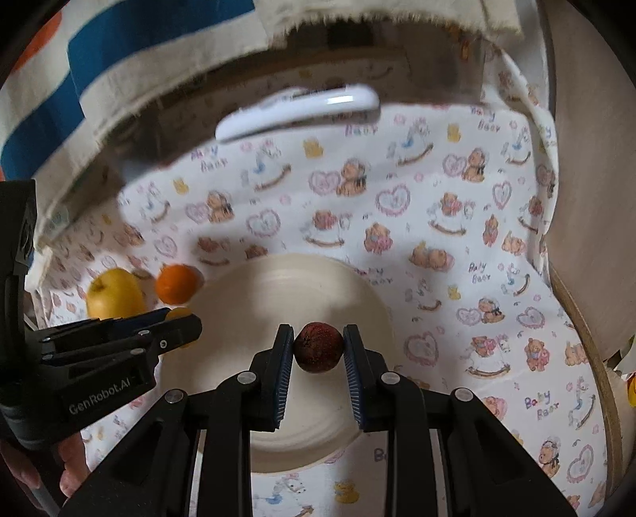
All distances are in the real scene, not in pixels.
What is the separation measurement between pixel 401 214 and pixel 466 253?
0.083 m

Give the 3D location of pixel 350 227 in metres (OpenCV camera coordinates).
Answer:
(0.034, -0.042, 0.249)

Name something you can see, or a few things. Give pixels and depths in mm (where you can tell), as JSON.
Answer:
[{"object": "white remote", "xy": [298, 109], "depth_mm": 158}, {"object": "dark red round fruit", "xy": [318, 348], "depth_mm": 109}, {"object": "striped towel", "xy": [131, 52]}]

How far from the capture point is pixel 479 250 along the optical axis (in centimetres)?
22.3

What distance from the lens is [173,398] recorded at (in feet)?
0.208

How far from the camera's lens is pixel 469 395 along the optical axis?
0.062 meters

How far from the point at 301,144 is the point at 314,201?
5.8cm

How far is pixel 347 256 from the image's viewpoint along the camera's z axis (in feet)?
0.852

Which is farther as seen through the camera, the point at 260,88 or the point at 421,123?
the point at 260,88

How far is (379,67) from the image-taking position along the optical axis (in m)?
0.221

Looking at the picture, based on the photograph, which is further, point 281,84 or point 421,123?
point 281,84

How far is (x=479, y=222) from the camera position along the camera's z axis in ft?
0.703

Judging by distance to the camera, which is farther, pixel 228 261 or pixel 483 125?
pixel 228 261

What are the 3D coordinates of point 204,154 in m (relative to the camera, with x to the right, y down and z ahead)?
(-0.104, -0.105, 0.189)

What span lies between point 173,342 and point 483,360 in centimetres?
23.1

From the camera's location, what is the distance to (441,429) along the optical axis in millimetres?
62

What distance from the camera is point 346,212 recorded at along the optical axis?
23.6 centimetres

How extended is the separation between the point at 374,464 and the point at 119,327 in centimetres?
19.6
